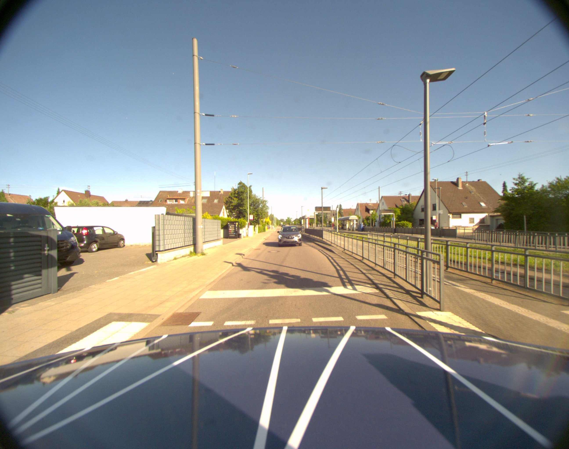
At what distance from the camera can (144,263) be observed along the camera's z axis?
8.58 metres

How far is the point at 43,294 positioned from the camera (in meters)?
4.15

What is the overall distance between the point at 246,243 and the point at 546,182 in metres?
28.8

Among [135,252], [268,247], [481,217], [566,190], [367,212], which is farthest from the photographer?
[367,212]

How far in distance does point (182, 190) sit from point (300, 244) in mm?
45430

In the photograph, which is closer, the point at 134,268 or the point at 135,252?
the point at 134,268

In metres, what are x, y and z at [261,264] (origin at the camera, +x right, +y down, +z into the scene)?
(-1.06, 1.68, 8.80)

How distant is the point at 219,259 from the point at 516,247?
687 inches

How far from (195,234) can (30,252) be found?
19.6ft

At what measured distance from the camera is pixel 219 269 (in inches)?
304

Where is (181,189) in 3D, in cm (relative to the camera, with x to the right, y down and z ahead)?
(-2608, -943, 5026)

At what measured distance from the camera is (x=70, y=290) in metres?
4.96

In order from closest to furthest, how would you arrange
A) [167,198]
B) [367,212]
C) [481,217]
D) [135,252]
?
[135,252] → [481,217] → [167,198] → [367,212]

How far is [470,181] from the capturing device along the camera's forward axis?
3951 cm

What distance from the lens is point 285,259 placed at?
9.84 m

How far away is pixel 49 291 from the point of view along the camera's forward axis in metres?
4.23

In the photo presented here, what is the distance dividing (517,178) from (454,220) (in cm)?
1996

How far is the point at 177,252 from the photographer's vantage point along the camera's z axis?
8821mm

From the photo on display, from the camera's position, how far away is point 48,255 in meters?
4.24

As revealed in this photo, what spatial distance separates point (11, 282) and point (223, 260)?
20.3 ft

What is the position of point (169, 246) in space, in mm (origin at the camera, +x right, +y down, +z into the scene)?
(-4847, 811, 8348)

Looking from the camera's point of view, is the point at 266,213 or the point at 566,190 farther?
the point at 266,213

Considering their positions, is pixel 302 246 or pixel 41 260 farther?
pixel 302 246
